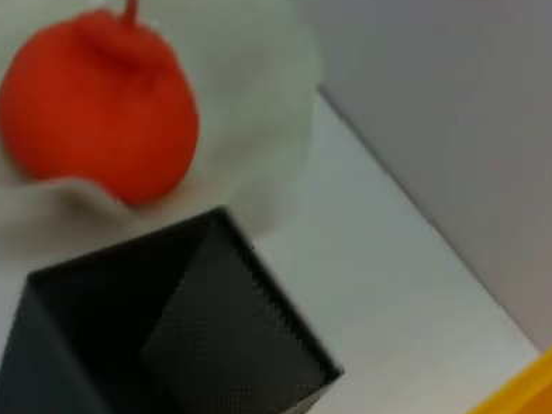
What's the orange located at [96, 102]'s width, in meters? It measures about 0.084 m.
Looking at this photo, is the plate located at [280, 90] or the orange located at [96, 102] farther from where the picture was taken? The plate is more distant.
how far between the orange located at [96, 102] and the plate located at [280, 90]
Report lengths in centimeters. Estimated: 11.8 cm.
